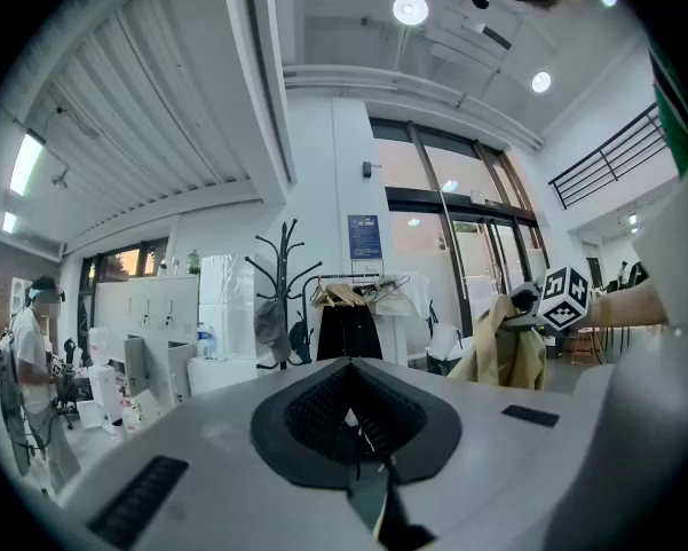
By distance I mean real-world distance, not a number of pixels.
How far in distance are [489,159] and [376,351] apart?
4437mm

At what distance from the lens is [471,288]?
1962 mm

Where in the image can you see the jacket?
[504,349]

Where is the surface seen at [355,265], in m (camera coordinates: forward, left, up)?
(1.545, -0.103, 0.093)

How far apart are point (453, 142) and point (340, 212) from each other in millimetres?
3322

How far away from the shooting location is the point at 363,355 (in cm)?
108.0

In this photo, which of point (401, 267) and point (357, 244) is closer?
point (357, 244)

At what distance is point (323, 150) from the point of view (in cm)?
182.3

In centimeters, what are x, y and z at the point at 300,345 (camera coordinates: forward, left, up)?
(108.8, 28.9, -46.6)

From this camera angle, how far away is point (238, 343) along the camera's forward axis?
938 mm

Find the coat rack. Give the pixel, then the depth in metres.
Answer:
[287, 290], 0.825 metres

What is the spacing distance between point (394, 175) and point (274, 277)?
7.024 feet

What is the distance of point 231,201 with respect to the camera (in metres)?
1.54

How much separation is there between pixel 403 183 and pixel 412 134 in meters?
1.38

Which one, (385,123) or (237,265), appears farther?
(385,123)

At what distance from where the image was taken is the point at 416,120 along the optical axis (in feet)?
8.39

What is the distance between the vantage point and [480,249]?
2142mm

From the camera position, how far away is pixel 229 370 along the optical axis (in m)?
0.84
